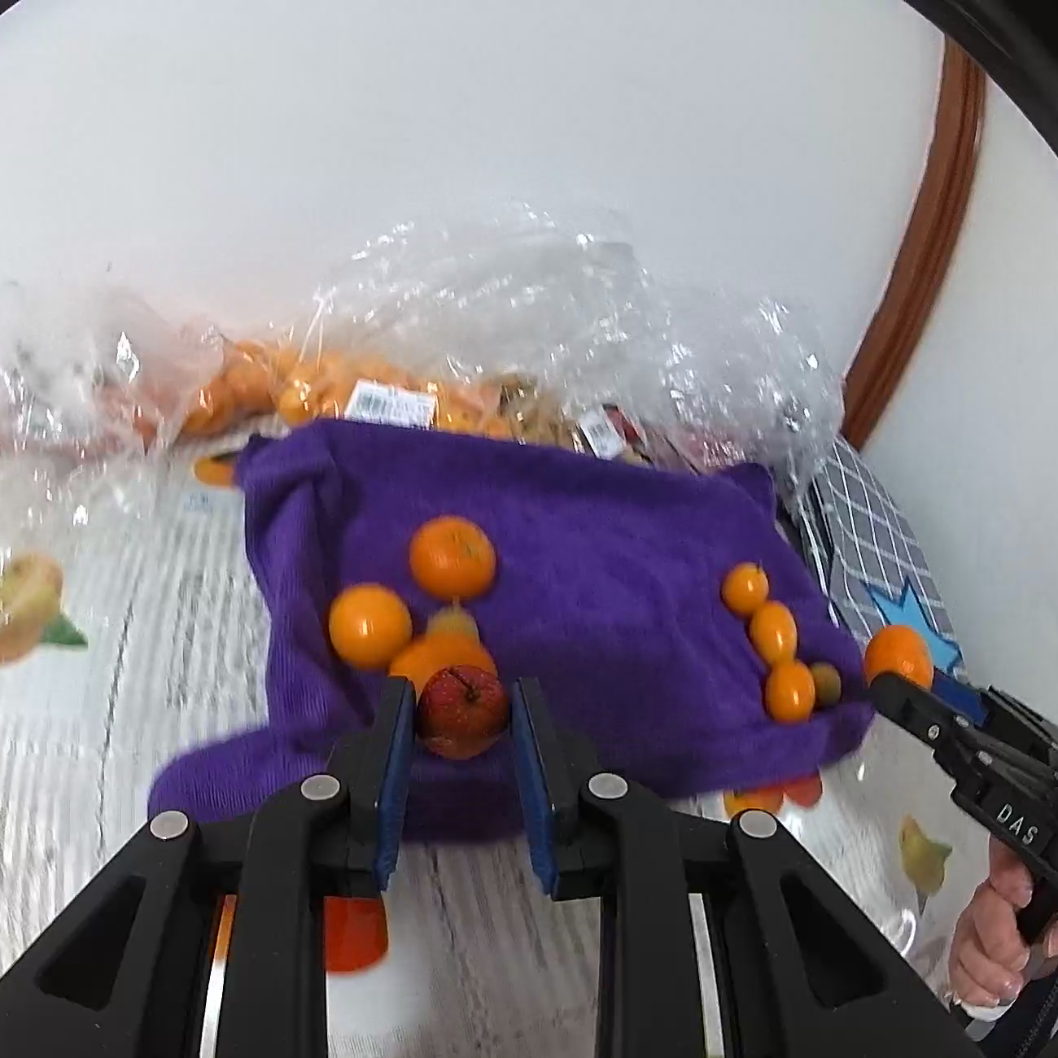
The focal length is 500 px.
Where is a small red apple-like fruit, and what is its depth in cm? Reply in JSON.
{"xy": [461, 714], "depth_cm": 10.9}
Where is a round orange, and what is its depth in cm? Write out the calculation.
Pixel: (371, 626)
Edges: (338, 654), (397, 596)
Size in the image = √((397 − 338)² + (654 − 596)²) = 83 px
Physical size ≈ 3.3 cm
Distance from the camera = focal length × physical size ÷ size in the image = 500 × 3.3 ÷ 83 = 19.9 cm
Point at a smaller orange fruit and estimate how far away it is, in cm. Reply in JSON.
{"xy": [746, 582], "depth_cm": 28.2}
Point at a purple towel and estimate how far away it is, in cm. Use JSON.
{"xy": [601, 604], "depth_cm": 27.0}
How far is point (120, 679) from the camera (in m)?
0.171
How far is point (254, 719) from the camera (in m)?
0.180
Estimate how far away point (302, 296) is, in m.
0.340
